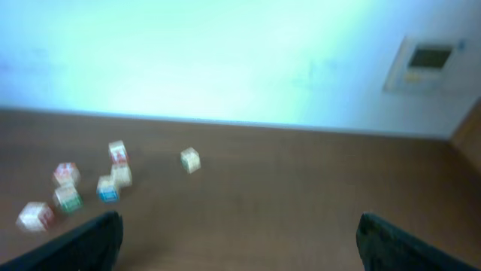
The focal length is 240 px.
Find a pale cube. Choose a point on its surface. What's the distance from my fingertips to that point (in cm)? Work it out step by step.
Where the fingertips would meet: pixel (237, 224), depth ≈ 9.5 cm
Pale cube: pixel (189, 155), depth ≈ 54.4 cm
Ahead = object depth − fingertip depth = 54.4 − 9.5 = 44.9 cm
Right of the fingertips ≈ -10.8 cm
Down from the fingertips ≈ 1.1 cm
Straight-line distance = √(ahead² + right² + down²) = √(44.9² + (-10.8)² + 1.1²) = 46.2 cm
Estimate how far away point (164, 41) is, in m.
0.579
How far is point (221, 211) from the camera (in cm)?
46.9
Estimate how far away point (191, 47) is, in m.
0.581
